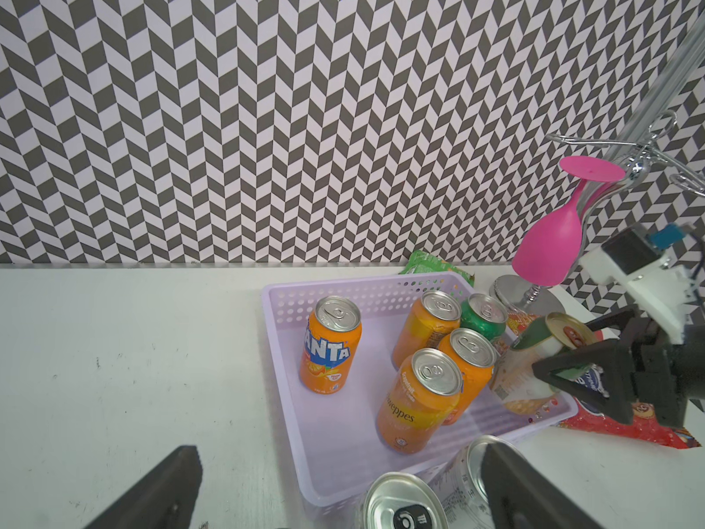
The Euclidean distance from the silver can at [456, 486] to the basket at [341, 454] measures 5.9 inches.
Between the basket at [341, 454] and the orange can at [421, 401], the one that lies farther from the camera is the basket.
The physical length of the orange can at [421, 401] comes to roughly 4.8 inches.
